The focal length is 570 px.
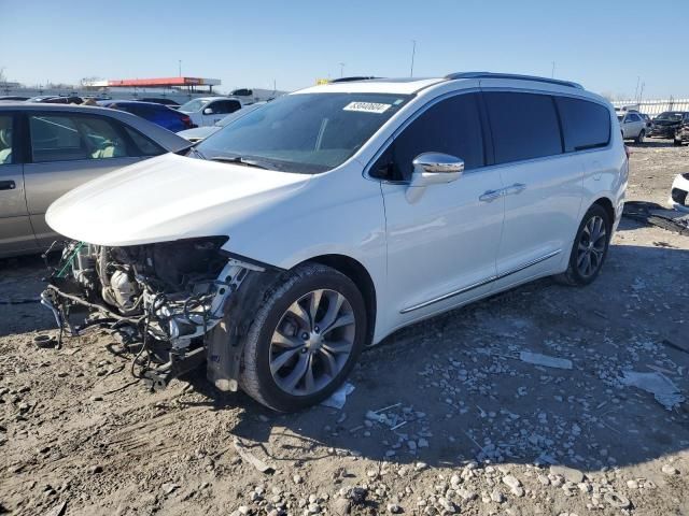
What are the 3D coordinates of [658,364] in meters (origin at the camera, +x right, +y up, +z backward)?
(2.21, -0.75, -4.00)

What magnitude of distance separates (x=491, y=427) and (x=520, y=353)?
1.04 metres

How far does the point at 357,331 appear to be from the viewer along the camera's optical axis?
3377mm

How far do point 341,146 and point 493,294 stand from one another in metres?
1.77

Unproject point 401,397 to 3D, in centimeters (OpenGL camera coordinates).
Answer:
(34, -84, -341)

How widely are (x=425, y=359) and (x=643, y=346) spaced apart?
68.4 inches

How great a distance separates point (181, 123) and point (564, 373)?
11.5 meters

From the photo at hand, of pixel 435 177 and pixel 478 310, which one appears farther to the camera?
pixel 478 310

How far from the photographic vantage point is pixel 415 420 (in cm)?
319

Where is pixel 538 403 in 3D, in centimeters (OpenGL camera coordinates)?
(117, -88, -342)

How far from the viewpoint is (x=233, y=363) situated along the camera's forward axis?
289cm

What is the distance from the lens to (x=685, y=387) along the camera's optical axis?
370cm

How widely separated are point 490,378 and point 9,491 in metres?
2.72

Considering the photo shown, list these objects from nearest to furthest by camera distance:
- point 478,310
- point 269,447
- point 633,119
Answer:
1. point 269,447
2. point 478,310
3. point 633,119

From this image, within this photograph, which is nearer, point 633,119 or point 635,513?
point 635,513

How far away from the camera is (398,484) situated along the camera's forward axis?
8.86 ft

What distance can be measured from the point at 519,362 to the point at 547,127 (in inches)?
80.7

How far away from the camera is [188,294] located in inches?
117

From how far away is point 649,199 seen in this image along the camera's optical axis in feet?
34.8

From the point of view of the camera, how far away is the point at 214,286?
287 cm

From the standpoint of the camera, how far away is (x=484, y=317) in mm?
4633

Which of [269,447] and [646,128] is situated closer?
[269,447]

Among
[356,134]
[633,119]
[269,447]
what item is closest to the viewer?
[269,447]
